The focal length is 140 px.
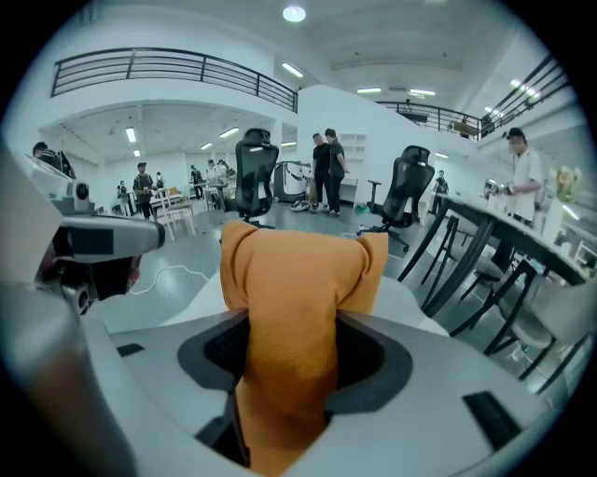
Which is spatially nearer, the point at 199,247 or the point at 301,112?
the point at 199,247

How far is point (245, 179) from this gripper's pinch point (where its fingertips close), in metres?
1.35

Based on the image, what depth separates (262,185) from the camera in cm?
135.3

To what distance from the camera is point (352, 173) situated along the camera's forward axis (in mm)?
3364

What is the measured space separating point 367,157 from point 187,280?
164.12 inches

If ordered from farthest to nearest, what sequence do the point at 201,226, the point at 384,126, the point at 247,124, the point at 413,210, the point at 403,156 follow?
the point at 247,124
the point at 384,126
the point at 201,226
the point at 413,210
the point at 403,156

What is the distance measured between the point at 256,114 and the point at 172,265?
12.759ft

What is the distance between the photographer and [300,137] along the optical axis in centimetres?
377.9

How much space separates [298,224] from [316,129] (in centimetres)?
326.1

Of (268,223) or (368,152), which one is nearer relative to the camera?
(268,223)

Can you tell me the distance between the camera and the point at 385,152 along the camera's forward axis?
2.77m

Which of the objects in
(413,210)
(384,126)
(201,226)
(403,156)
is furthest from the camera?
(384,126)

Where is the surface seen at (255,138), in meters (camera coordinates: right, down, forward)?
(-0.355, -0.913, 1.056)

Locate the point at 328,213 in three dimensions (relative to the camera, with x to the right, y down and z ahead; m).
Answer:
(0.666, -0.561, 2.754)

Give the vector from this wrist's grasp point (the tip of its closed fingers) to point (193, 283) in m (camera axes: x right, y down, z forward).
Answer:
(-0.777, 0.270, 0.820)

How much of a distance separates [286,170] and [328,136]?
1.30 meters

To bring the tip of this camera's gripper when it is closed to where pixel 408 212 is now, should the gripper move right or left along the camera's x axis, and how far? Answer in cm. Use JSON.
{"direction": "right", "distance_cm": 118.3}

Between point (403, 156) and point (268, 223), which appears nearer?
point (403, 156)

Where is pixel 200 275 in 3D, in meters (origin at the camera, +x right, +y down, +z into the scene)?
(-0.782, 0.275, 1.015)

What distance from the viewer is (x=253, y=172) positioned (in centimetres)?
121.1

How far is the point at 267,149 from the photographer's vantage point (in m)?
1.18

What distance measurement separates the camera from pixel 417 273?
1.13 meters

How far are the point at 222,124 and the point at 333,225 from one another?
436.8cm

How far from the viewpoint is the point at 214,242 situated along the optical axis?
1.53 metres

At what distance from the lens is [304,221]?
7.541 feet

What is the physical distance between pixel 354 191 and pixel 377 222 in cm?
162.4

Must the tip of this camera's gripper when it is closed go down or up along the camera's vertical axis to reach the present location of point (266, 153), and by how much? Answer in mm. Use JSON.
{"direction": "up", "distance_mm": 892}
